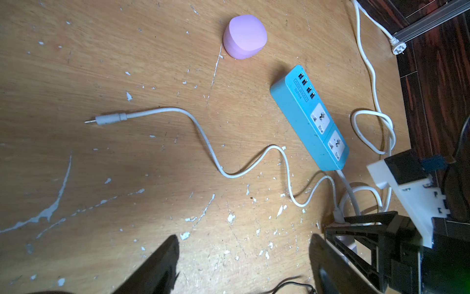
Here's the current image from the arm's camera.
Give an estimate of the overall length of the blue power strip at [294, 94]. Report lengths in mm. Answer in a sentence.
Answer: Based on the photo, the length of the blue power strip at [294, 94] is estimated at 155 mm.
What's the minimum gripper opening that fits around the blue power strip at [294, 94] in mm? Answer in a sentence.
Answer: Side to side, the width of the blue power strip at [294, 94] is about 57 mm.
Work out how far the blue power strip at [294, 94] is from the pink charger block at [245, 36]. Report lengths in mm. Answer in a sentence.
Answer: In the real scene, the blue power strip at [294, 94] and the pink charger block at [245, 36] are separated by 92 mm, point to point.
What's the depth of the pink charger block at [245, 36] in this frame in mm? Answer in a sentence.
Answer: The z-distance from the camera to the pink charger block at [245, 36] is 198 mm.
